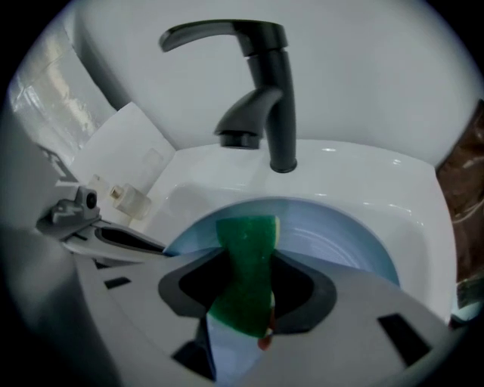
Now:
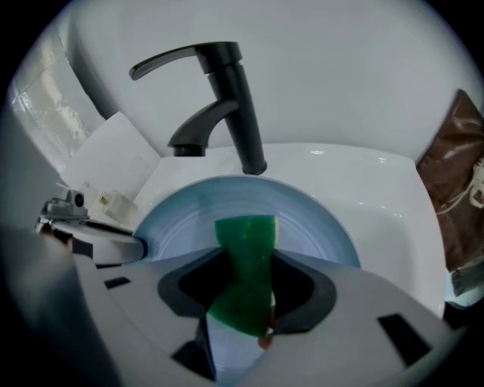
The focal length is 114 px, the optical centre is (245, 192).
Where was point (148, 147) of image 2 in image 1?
[162, 140]
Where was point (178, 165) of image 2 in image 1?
[194, 159]
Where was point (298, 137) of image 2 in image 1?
[326, 135]
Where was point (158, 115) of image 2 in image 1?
[174, 105]
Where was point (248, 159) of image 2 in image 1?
[279, 156]
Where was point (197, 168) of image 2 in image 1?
[216, 162]
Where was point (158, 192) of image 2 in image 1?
[173, 186]
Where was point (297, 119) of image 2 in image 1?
[327, 116]
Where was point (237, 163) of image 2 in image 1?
[263, 160]
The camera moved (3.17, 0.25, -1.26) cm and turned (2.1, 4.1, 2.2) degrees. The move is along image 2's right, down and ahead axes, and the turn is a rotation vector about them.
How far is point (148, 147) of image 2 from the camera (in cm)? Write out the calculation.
In image 1: (162, 140)
Lens distortion: too large to triangulate
Depth by eye ≈ 32.4 cm
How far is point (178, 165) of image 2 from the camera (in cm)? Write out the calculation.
In image 1: (194, 159)
Lens distortion: too large to triangulate
Depth by eye ≈ 29.2 cm
